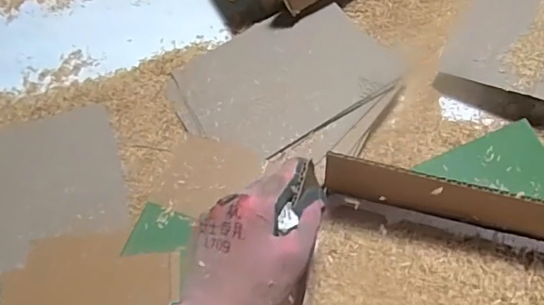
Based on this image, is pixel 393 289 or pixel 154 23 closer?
pixel 393 289

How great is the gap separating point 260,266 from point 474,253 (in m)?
0.217

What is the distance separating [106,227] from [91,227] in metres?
0.017

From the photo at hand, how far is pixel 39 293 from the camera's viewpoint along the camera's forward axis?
553 mm

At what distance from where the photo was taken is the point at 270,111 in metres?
0.608

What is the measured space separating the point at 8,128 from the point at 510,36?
0.648m

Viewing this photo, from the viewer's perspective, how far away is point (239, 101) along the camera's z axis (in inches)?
24.45

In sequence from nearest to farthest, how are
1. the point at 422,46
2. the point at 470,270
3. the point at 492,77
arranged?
the point at 470,270, the point at 492,77, the point at 422,46

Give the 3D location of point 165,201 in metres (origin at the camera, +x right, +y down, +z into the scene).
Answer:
(-0.118, 0.054, 0.577)

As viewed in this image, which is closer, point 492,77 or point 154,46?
point 492,77

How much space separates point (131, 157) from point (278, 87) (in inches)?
7.95

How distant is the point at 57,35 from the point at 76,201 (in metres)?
0.249

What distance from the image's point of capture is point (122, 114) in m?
0.649

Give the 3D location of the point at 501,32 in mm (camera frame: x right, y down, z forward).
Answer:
(294, -154, 597)

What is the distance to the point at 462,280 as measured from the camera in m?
0.417

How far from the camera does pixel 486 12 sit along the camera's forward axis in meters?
0.610

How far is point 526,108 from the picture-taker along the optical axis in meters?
0.641

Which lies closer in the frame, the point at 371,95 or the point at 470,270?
the point at 470,270

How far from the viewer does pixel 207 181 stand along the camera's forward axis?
0.583 meters

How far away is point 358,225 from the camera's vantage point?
0.446 meters

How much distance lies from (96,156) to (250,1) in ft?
0.978

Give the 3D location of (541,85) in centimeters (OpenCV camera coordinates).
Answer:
(32.6, -8.1, 56.5)

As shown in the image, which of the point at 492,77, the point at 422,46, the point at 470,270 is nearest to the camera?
the point at 470,270
